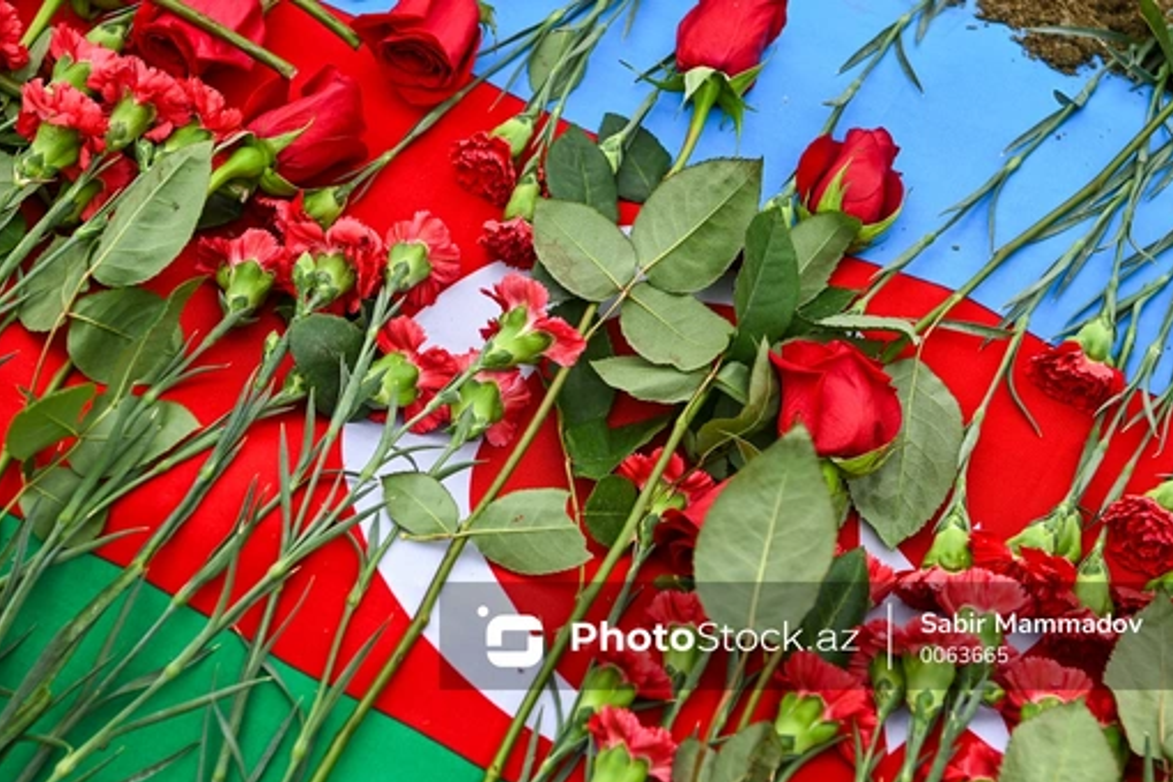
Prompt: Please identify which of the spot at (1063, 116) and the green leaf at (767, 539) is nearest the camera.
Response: The green leaf at (767, 539).

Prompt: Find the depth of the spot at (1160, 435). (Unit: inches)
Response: Around 35.6 inches.

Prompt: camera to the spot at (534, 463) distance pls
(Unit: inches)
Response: Around 34.1 inches.

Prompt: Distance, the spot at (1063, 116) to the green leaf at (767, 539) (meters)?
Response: Around 0.384 meters.

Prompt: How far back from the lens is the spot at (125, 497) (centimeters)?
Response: Around 83.0 centimeters.

